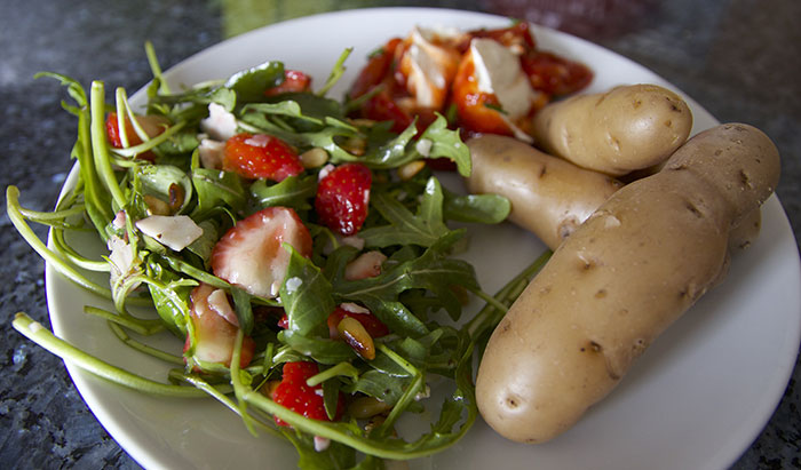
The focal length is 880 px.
Q: Guess how far the salad stem located at (96,363) is from the lens.
A: Approximately 27.5 cm.
Q: What width must the gripper clear to close on the crumbled white cheese located at (501,77)?
A: Approximately 2.1 cm.
Q: Looking at the picture, what's the actual width of the diced tomato located at (555,73)?
A: Approximately 1.8 cm.
Q: How wide is the potato with brown spot located at (620,284) where the fingers would close on it?
A: Approximately 4.1 cm.
Q: Depth-wise, which is further back, the diced tomato located at (555,73) or the potato with brown spot located at (620,284)?
A: The diced tomato.
Q: Which is at a greater distance from the camera, the red strawberry slice located at (260,251) or the crumbled white cheese located at (501,77)?
A: The crumbled white cheese.
